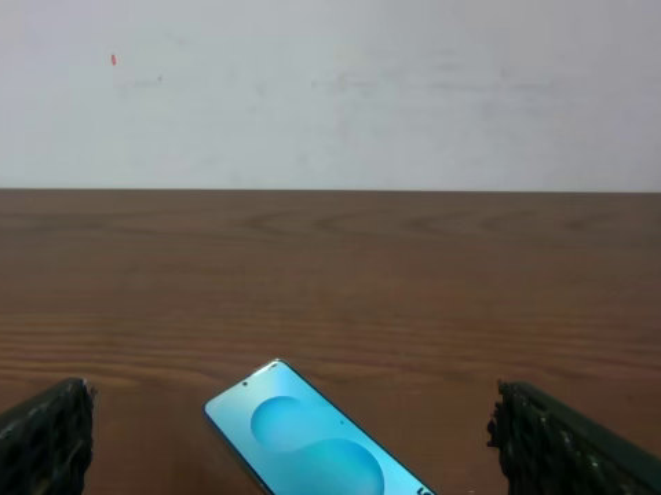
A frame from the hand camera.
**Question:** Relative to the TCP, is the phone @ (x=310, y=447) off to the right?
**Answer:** yes

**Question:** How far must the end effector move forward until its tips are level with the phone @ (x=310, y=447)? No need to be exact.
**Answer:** 5 in ahead.

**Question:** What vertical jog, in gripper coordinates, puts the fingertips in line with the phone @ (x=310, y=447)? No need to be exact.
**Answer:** It's 6 in down in the gripper's frame.

